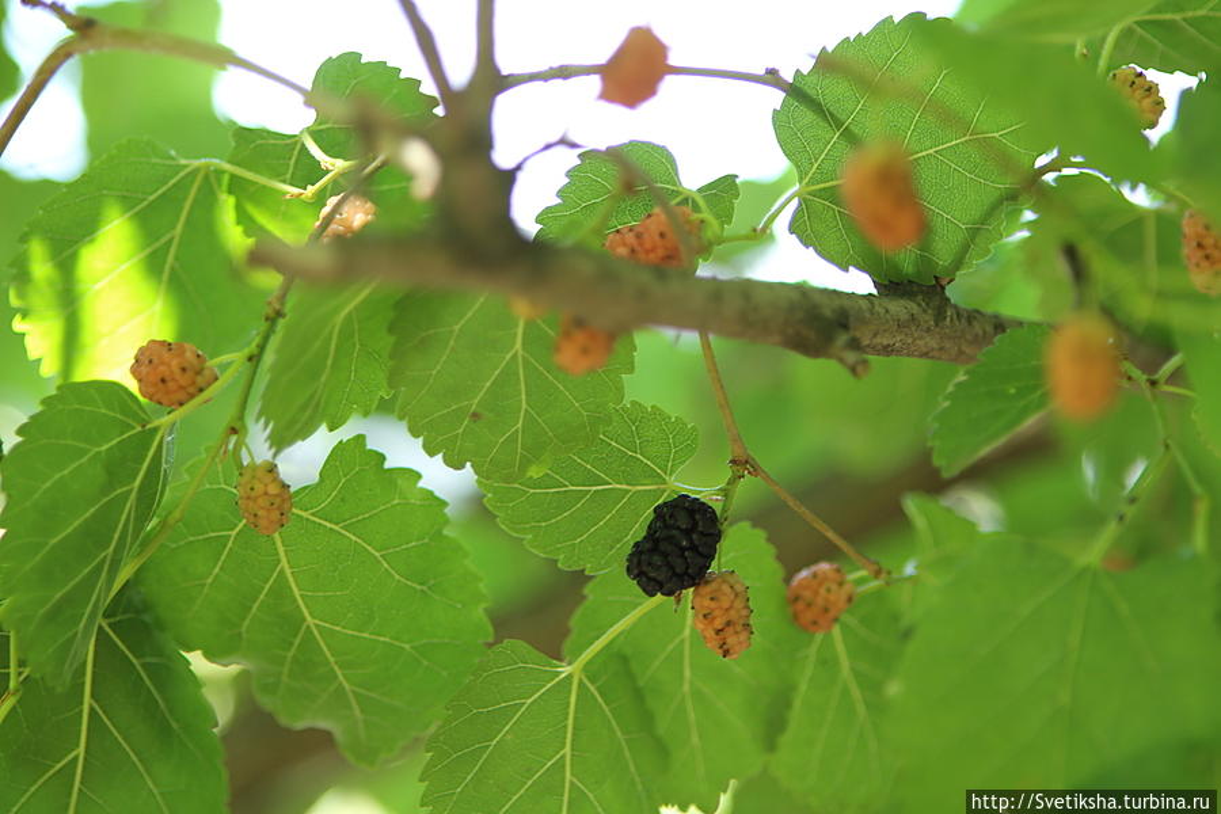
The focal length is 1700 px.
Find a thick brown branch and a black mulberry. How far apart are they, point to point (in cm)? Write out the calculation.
Thick brown branch: pixel (664, 299), depth ≈ 26.3 cm
Black mulberry: pixel (674, 547), depth ≈ 35.1 cm
Offset in the image plane ≈ 4.6 cm
Depth offset = 35.1 - 26.3 = 8.8 cm
Straight-line distance = √(offset in the image plane² + depth offset²) = √(4.6² + 8.8²) = 9.9 cm
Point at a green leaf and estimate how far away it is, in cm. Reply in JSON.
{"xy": [330, 601], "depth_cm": 37.7}
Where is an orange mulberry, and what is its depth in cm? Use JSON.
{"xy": [883, 196], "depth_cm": 26.2}
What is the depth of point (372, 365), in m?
0.35
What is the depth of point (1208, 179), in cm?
27.2
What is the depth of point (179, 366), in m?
0.35
